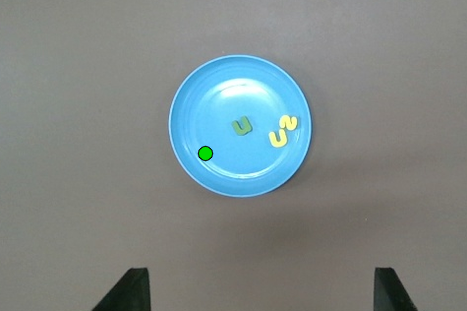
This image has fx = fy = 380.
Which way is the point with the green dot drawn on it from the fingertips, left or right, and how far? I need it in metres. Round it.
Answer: left: 0.11 m
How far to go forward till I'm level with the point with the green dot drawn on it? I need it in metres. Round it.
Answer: approx. 0.39 m
